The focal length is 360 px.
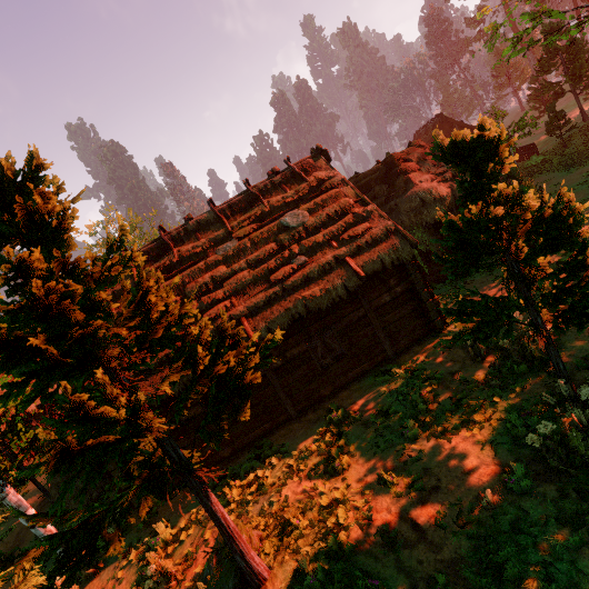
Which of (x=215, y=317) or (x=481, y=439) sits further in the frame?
(x=215, y=317)

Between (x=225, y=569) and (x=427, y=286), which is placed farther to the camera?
(x=427, y=286)

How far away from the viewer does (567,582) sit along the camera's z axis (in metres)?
4.86

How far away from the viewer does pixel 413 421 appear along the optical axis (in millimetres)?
9175

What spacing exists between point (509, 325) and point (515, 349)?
3173 millimetres

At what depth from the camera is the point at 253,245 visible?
43.2ft

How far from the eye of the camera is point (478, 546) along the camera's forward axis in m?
5.86

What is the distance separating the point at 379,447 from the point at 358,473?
2.98ft

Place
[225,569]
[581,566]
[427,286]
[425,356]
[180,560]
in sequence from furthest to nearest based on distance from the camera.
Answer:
[427,286]
[425,356]
[180,560]
[225,569]
[581,566]

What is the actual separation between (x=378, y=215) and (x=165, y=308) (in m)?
8.82

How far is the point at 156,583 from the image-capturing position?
7895 mm

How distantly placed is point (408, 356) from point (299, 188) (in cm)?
760

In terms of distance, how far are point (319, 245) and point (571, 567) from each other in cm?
994

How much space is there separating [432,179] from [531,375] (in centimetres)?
1079

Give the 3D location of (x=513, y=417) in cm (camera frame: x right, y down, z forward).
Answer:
(470, 264, 764)

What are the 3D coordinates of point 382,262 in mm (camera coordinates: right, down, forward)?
(3013, -1074, 12237)

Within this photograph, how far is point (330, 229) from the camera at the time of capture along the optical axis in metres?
12.8

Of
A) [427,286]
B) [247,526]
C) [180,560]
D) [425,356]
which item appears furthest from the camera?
[427,286]

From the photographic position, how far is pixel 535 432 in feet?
24.0

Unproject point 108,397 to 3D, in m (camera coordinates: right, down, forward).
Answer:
(-2.53, 1.40, 4.76)

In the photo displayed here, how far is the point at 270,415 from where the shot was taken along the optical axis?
12091 millimetres

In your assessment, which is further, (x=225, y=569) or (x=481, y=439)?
(x=481, y=439)

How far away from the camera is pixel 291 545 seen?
7094 mm
